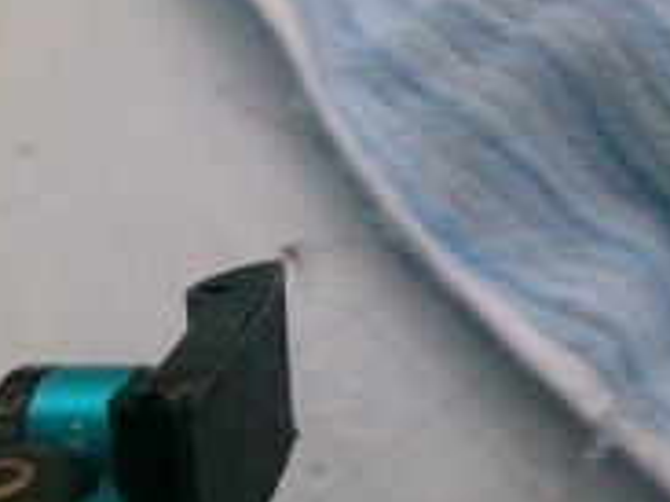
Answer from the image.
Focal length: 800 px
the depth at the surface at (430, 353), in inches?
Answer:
5.4
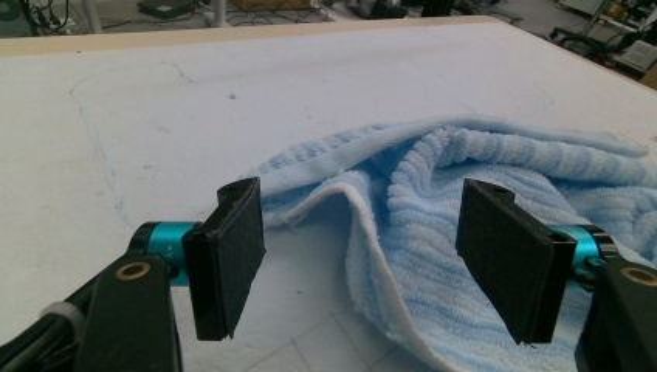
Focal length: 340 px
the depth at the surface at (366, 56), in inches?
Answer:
13.7
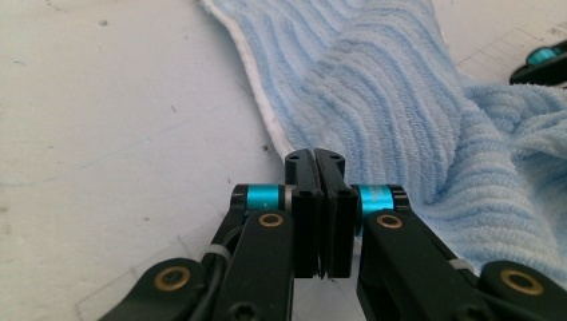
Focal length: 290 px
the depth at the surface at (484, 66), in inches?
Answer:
9.4
